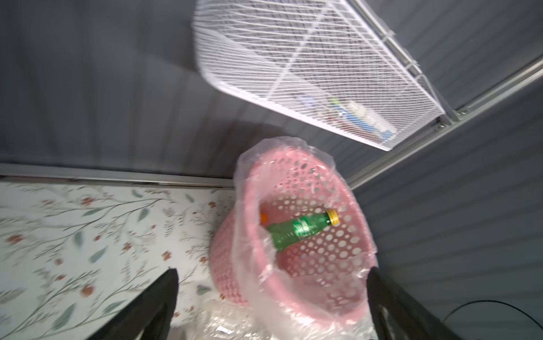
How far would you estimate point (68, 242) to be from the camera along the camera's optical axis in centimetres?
31.8

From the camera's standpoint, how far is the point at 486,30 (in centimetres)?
36.2

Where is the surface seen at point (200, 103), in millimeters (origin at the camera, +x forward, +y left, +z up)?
(342, 129, 112)

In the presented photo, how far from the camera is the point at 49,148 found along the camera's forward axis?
1.119ft

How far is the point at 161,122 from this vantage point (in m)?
0.354

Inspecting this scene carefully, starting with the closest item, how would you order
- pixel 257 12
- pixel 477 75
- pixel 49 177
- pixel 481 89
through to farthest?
pixel 257 12 → pixel 49 177 → pixel 477 75 → pixel 481 89

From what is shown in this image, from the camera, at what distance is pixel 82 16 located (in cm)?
21.1

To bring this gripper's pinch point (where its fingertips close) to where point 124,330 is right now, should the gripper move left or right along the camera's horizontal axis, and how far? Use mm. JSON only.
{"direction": "left", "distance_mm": 47}

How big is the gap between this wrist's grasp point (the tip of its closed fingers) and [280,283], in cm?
13.6

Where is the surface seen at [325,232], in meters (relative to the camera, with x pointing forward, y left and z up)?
(0.425, -0.120, -0.129)

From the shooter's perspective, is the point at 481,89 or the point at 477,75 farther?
the point at 481,89

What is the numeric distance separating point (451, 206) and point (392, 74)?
2.028 feet

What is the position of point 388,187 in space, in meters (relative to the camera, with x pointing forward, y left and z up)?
(0.766, -0.468, -0.067)

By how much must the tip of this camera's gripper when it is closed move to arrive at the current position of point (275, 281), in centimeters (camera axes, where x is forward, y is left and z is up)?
(11.7, -0.5, -6.4)

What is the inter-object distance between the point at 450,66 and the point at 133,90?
632mm

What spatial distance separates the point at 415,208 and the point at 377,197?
5.30 inches

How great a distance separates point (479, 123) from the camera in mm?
576

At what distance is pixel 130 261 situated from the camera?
0.350m

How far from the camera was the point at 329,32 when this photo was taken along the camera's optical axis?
0.525 ft

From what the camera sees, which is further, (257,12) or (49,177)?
(49,177)

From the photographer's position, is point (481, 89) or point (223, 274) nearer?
point (223, 274)

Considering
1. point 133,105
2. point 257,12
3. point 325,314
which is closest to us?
point 257,12

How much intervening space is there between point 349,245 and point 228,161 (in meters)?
0.345

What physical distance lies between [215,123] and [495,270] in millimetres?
826

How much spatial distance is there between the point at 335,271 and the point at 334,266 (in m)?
0.010

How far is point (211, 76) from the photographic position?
0.556ft

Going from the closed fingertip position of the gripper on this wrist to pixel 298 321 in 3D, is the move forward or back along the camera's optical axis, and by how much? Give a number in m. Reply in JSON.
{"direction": "forward", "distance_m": 0.114}
